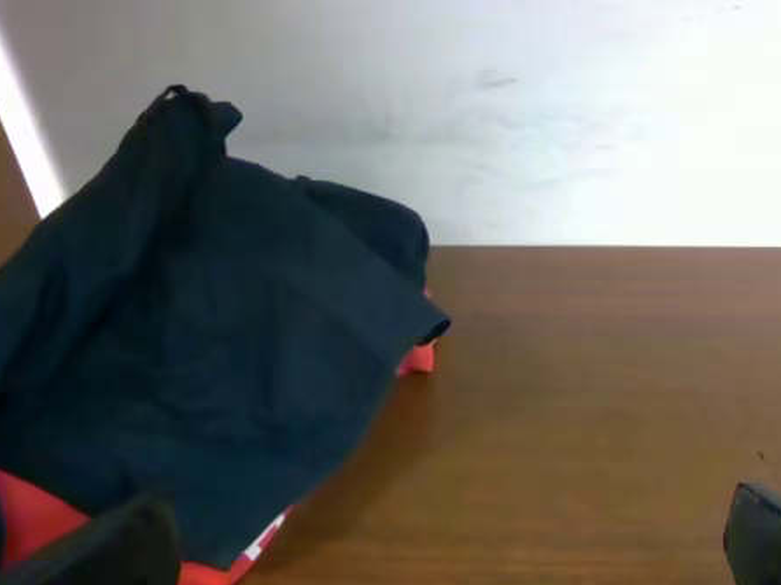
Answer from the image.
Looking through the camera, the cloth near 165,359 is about 12.3 inches away.
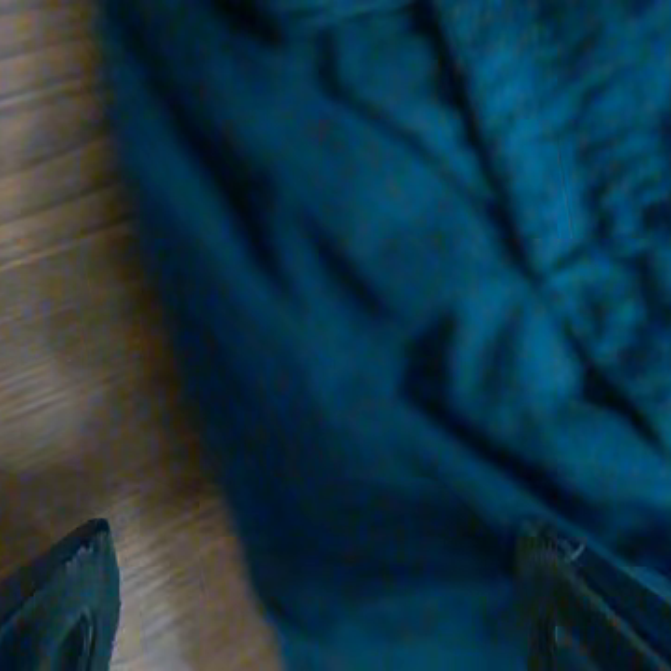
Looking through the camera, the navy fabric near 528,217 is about 5.6 inches away.
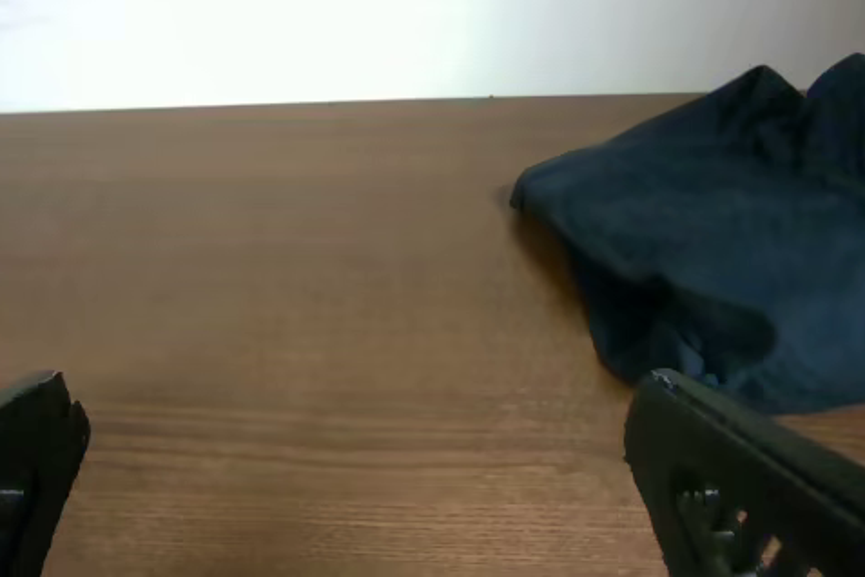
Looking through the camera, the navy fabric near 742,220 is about 11.9 inches away.
